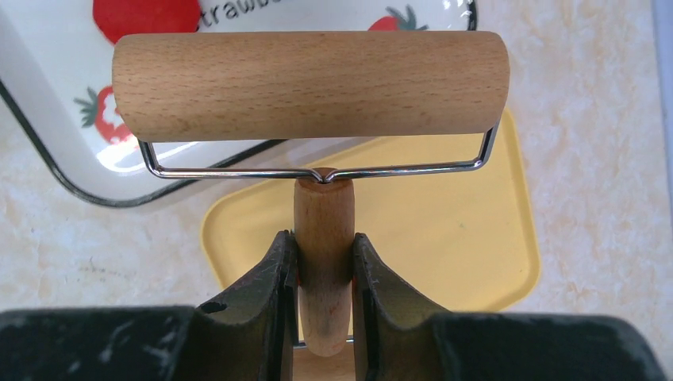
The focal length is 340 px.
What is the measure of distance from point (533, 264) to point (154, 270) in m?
0.38

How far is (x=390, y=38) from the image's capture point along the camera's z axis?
3.68 inches

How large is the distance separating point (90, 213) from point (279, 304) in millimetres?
240

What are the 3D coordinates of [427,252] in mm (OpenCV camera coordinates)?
(90, 59, 340)

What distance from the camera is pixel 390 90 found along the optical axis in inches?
3.56

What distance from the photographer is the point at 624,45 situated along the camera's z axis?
37.9 cm

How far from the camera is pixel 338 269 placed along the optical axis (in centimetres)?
12.5

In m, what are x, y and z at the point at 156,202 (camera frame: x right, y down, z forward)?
(-0.139, 0.007, 0.264)

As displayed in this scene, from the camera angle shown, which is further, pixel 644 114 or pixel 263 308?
pixel 644 114

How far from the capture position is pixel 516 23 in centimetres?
33.3

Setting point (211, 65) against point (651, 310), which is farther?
point (651, 310)

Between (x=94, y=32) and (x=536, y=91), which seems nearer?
(x=94, y=32)

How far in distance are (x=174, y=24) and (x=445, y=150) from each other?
9.77 inches

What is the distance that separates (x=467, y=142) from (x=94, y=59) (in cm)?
31.5

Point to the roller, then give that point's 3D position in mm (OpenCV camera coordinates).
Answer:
[309,83], at (-7, -28, 88)

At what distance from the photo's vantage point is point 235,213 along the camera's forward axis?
0.28 meters

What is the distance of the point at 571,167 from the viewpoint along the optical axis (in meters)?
0.38

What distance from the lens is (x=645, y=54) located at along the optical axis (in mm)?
390
